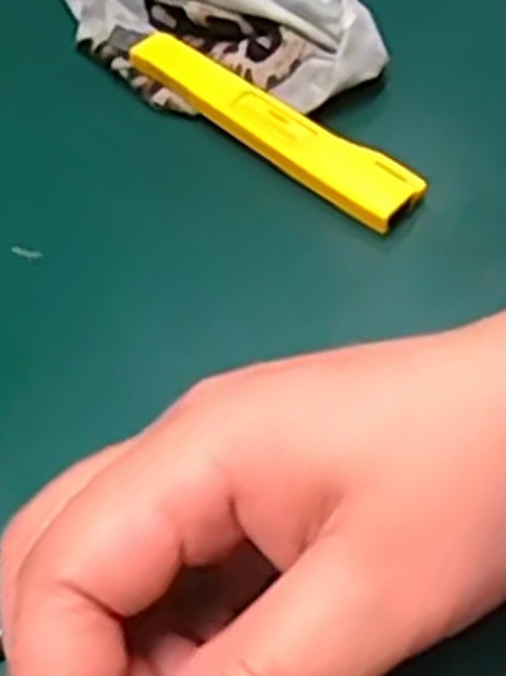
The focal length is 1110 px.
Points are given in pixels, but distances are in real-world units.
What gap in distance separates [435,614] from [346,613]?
0.02 metres

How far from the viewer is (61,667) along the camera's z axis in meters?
0.20

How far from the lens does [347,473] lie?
0.20 m

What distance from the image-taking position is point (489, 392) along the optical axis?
0.686 ft

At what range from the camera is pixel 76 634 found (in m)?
0.20

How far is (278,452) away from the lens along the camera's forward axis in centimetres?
20.2

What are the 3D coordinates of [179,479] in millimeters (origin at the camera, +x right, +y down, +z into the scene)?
(-13, 25, 202)

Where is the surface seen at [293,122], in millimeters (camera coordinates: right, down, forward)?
(13, -69, 352)

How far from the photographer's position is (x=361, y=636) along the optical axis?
194 mm

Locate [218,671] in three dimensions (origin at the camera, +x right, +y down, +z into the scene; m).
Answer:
(-0.005, 0.056, 0.194)

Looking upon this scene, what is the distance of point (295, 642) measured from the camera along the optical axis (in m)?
0.19

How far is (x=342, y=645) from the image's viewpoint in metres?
0.19

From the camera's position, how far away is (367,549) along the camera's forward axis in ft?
0.65
